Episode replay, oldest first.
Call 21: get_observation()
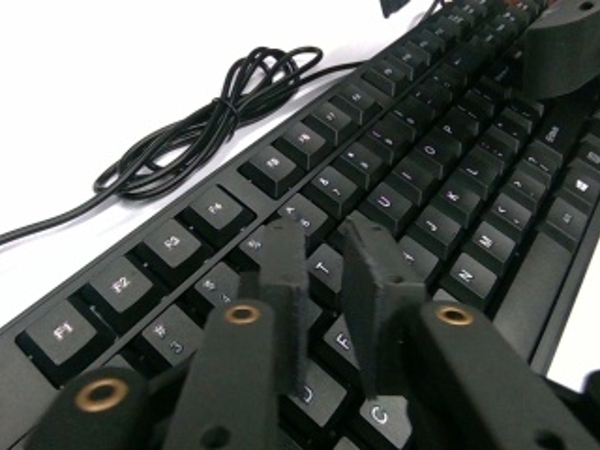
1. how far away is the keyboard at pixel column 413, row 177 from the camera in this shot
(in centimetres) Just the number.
16.1
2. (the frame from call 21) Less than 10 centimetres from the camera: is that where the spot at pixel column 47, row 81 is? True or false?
false
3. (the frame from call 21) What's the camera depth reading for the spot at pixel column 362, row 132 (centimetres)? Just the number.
17.4
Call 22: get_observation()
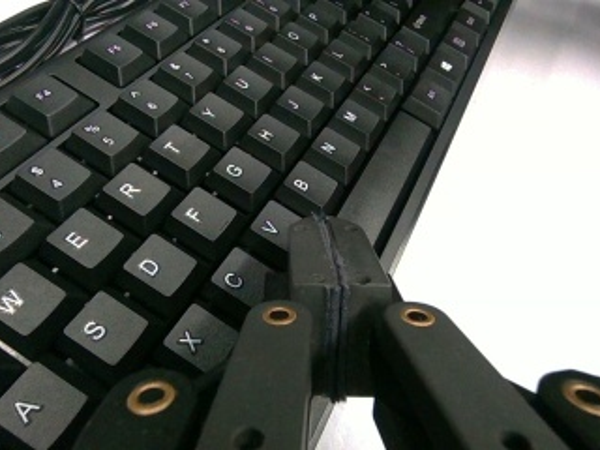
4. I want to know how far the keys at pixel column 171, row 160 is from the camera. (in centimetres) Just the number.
11.7
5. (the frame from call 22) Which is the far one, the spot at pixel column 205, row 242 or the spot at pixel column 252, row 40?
spot at pixel column 252, row 40
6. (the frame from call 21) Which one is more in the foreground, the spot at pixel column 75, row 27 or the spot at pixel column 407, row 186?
spot at pixel column 407, row 186
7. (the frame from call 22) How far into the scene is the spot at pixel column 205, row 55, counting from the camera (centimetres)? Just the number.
14.5
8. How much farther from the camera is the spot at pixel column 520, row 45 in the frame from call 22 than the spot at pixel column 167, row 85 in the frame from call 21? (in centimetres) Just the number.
3.8
